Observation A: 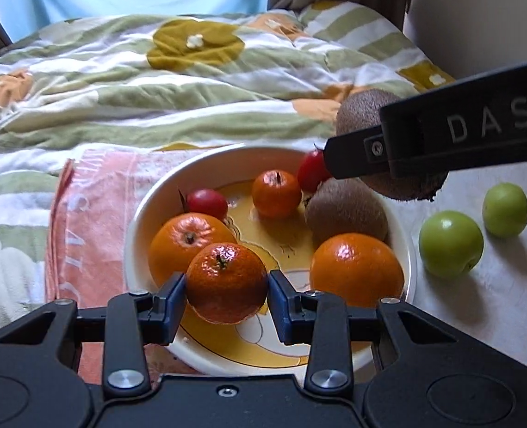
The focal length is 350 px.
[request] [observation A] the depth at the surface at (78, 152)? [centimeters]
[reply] 60.4 cm
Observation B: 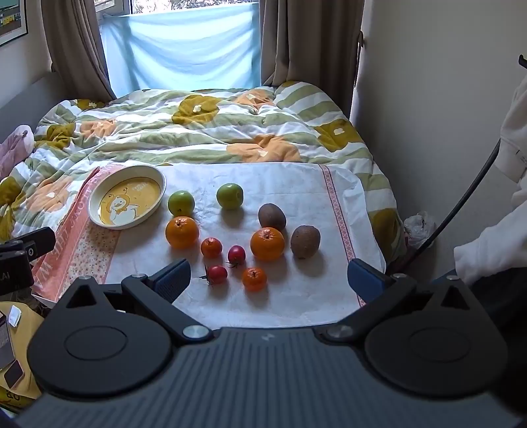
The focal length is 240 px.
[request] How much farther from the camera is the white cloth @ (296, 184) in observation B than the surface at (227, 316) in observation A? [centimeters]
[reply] 42.4 cm
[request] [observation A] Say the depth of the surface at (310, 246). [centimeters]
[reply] 26.0 cm
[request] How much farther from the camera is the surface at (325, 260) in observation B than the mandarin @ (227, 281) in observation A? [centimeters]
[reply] 29.0 cm
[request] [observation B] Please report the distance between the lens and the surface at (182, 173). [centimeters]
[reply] 58.1 cm
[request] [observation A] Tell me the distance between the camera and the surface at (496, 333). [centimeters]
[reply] 22.3 cm
